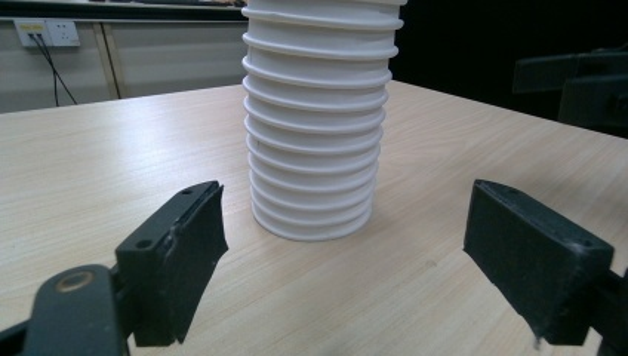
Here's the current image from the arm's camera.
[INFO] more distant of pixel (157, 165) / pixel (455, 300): Pixel (157, 165).
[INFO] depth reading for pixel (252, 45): 16.3 cm.
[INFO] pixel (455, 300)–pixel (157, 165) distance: 24.9 cm.
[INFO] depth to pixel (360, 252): 19.4 cm.
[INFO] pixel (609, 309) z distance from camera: 6.0 cm.
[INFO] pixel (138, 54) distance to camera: 137.8 cm.
